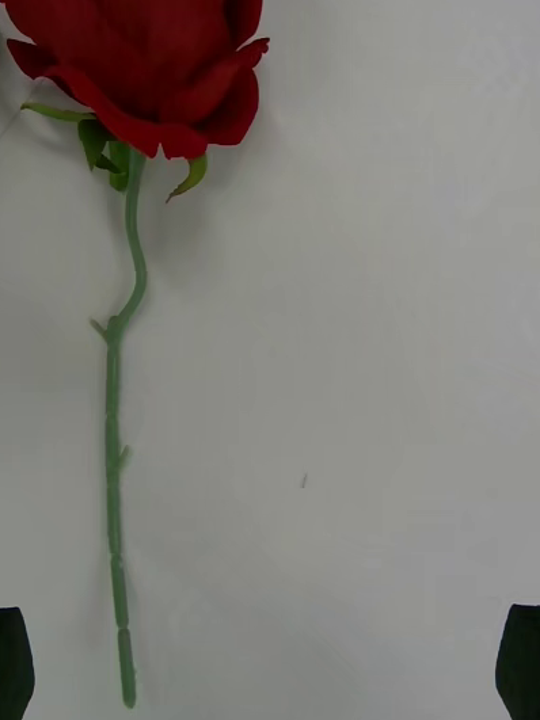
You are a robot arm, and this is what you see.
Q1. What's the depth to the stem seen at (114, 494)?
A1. 23.7 centimetres

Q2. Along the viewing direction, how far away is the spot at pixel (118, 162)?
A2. 19.9 centimetres

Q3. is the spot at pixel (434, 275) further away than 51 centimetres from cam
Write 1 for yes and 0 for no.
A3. 0

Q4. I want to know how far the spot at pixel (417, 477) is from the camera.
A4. 23.9 centimetres

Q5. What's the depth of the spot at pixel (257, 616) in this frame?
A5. 25.0 centimetres

